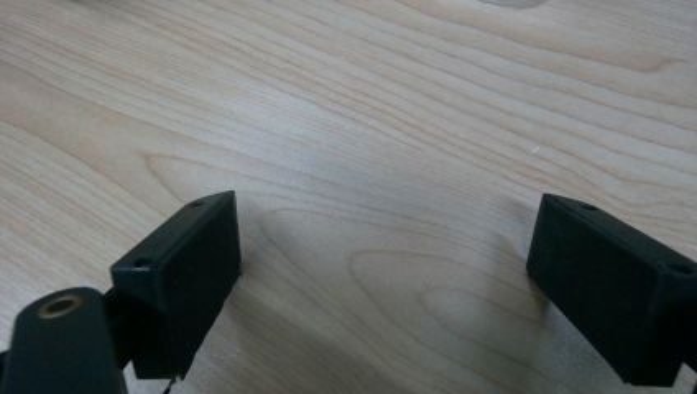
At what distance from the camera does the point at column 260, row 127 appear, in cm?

~12.4 cm

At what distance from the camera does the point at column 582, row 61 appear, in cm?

~13.8 cm

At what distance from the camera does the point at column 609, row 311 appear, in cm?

~6.7 cm

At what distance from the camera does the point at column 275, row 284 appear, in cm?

~9.9 cm

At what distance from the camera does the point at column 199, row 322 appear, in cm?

~7.1 cm

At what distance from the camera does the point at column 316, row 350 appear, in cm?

~9.2 cm

